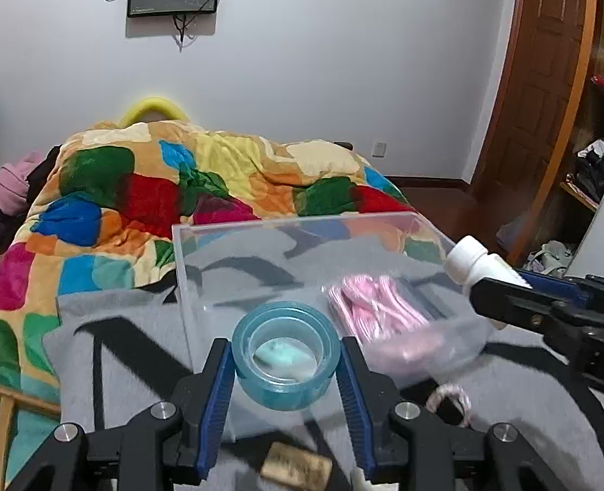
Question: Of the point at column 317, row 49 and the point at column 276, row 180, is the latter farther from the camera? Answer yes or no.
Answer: no

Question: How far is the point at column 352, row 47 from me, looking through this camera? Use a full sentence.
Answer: The camera depth at the point at column 352, row 47 is 1.56 meters.

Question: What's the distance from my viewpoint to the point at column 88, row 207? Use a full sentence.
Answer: From the viewpoint of this photo, the point at column 88, row 207 is 0.53 meters away.

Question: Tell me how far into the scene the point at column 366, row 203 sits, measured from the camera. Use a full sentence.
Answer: From the look of it, the point at column 366, row 203 is 0.73 meters from the camera.

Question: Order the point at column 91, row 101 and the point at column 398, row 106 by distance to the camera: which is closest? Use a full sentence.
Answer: Of the two, the point at column 91, row 101 and the point at column 398, row 106, the one nearest the camera is the point at column 91, row 101.

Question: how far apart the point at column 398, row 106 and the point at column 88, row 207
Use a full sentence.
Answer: The real-world distance between the point at column 398, row 106 and the point at column 88, row 207 is approximately 1.85 meters.

